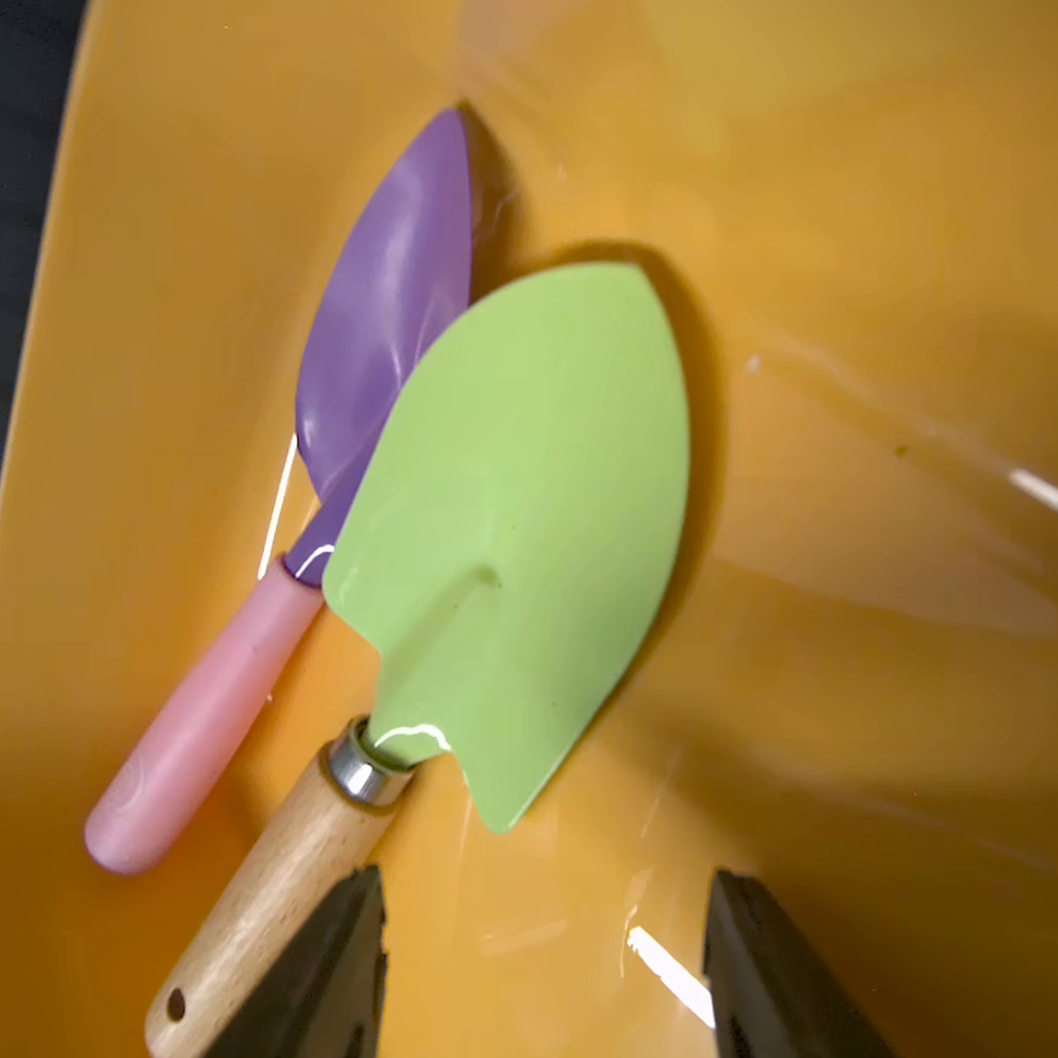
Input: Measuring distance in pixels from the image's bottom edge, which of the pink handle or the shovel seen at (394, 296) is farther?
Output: The shovel
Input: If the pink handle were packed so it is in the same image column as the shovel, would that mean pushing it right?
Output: Yes
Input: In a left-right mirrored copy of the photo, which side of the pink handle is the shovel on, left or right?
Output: Left
